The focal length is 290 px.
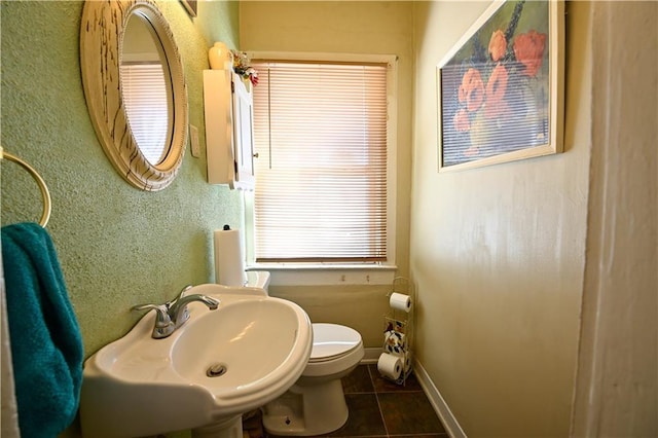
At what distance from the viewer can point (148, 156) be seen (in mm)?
857

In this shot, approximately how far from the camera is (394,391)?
1824 millimetres

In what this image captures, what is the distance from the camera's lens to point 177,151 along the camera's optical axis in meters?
1.00

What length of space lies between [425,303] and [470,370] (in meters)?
0.54

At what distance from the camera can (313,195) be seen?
6.78ft

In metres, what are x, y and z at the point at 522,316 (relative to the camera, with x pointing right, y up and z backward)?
(0.67, -0.33, -0.98)

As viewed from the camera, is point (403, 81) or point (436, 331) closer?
point (436, 331)

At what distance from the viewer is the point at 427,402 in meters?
1.72

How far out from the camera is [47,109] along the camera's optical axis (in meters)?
0.52

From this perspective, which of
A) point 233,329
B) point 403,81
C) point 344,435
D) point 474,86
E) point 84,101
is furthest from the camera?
point 403,81

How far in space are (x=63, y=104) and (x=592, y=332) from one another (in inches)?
35.8

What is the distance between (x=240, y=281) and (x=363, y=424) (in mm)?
1044

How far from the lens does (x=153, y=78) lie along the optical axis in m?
0.91

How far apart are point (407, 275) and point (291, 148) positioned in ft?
4.09

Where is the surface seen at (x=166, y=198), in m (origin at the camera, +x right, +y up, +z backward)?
(-0.55, 0.07, -0.96)

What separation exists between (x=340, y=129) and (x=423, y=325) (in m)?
1.45

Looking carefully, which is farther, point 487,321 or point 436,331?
point 436,331

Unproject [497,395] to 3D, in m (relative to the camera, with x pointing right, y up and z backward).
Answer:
(0.66, -0.69, -1.12)

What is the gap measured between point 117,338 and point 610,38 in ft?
3.40

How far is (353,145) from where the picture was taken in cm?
206

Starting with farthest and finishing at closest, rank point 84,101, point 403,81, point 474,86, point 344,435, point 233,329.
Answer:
point 403,81 > point 344,435 > point 474,86 > point 233,329 > point 84,101

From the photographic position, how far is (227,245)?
1332mm

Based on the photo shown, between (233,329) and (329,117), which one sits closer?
(233,329)
